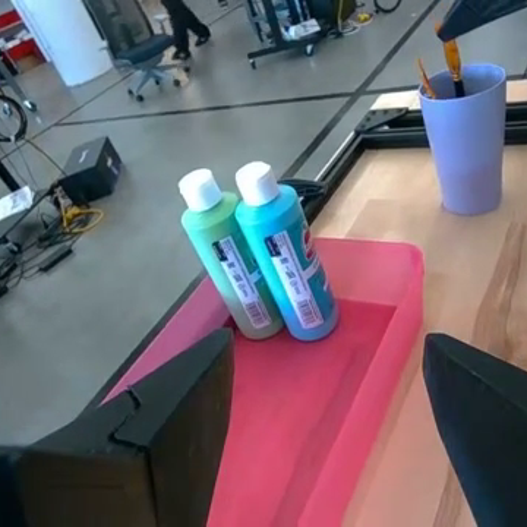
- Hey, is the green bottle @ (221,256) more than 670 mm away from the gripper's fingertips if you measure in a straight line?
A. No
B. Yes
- A
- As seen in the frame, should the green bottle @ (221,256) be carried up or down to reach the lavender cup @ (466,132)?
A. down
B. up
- B
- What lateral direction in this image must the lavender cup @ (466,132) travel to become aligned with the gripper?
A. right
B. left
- B
